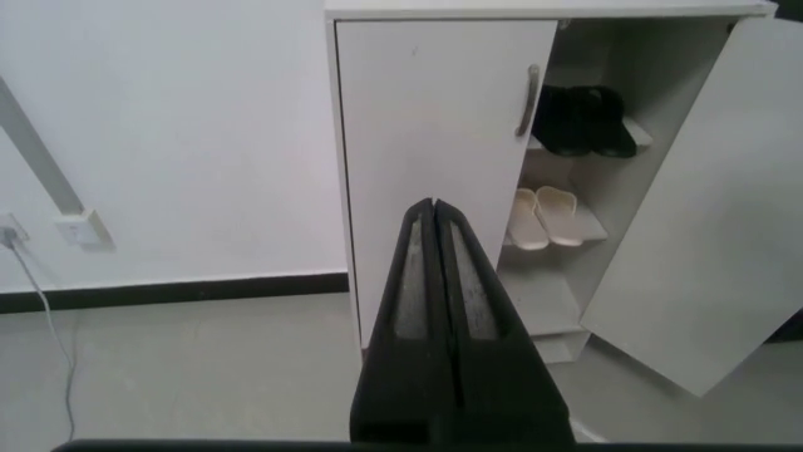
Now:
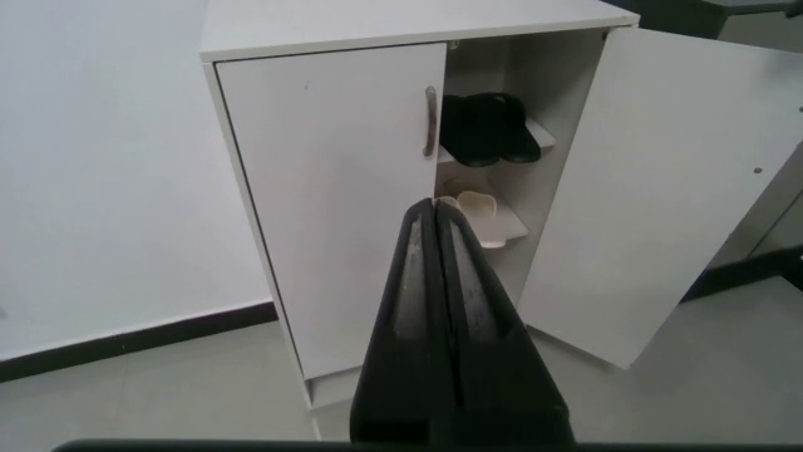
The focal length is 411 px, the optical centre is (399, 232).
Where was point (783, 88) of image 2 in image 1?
out of view
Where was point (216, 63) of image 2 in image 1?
[337, 21]
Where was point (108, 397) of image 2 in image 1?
[184, 337]
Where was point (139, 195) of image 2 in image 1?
[237, 154]
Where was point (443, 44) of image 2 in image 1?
[554, 22]
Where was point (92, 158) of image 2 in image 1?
[202, 115]
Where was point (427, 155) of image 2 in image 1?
[518, 136]
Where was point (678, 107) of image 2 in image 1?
out of view
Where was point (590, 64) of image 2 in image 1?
[707, 59]
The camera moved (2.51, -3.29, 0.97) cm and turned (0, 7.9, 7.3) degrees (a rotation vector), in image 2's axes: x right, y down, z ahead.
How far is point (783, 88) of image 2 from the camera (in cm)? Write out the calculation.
In image 1: out of view, so can't triangulate
Depth ~ 39.4 cm
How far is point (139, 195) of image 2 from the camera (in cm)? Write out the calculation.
In image 1: (237, 154)
Lens distortion: small
Corrected for the turn = (237, 154) rotated by (0, -7.9, -7.3) degrees = (158, 175)
Disparity in y = 175 - 195 = -20 px
Pixels from centre = 175 - 232 = -57 px
Depth = (focal length * move down - pixels from centre * move ahead) / disparity = (411 * (-3.29) - (-57) * 0.97) / (-20) = (-1352.19 - (-55.29)) / (-20) = -1296.9 / (-20) = 64.8 cm
